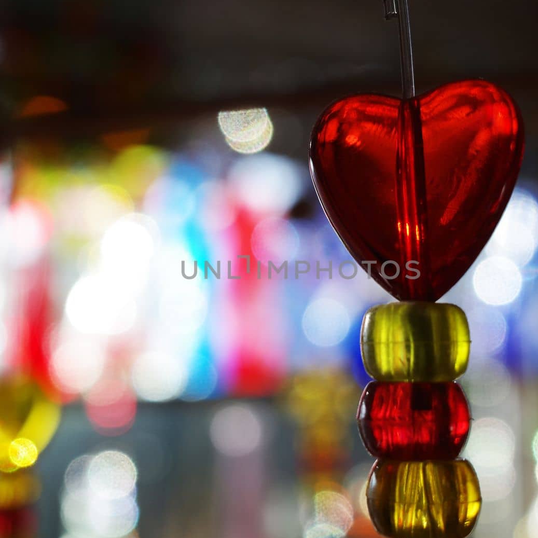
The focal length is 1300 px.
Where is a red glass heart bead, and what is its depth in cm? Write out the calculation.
Pixel: (418, 180)
Edge pixels: (355, 258), (495, 86)
Span in pixels = sqrt((495 - 355)**2 + (258 - 86)**2) = 222 px
Actual span ~ 1.9 cm
Depth = focal length * actual span / span in pixels = 1300 * 1.9 / 222 = 11.1 cm
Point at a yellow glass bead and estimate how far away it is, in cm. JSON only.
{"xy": [423, 500], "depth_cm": 10.8}
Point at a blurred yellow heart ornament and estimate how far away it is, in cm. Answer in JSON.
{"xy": [9, 420], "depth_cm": 18.5}
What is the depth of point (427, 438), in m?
0.11
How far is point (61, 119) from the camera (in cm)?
19.2
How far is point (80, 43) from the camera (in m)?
0.26
